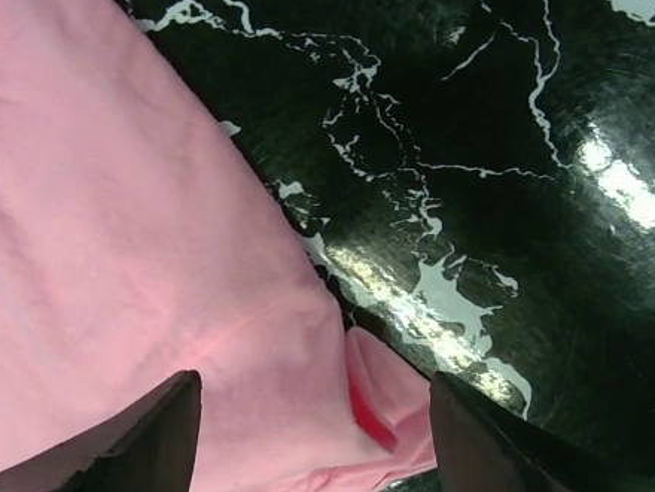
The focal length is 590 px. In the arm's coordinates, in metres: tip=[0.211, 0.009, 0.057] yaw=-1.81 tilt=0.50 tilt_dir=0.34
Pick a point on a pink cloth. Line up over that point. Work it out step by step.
Pink cloth: pixel (61, 239)
Spot straight below the gripper: (357, 308)
Gap right in the picture ≈ -0.106 m
Gap up in the picture ≈ 0.017 m
Picture right, in the arm's axes = (cos(yaw), sin(yaw)) = (cos(-1.81), sin(-1.81)) = (-0.237, -0.972)
Picture up, in the arm's axes = (-sin(yaw), cos(yaw)) = (0.972, -0.237)
Move = gap right × picture right + gap up × picture up = -0.106 × (-0.237, -0.972) + 0.017 × (0.972, -0.237) = (0.042, 0.099) m
Target = tip + move = (0.211, 0.009) + (0.042, 0.099) = (0.253, 0.108) m
Length of the move = √(0.042² + 0.099²) = 0.108 m
Lined up already (within 0.02 m)? 0.108 ≥ 0.02, so no
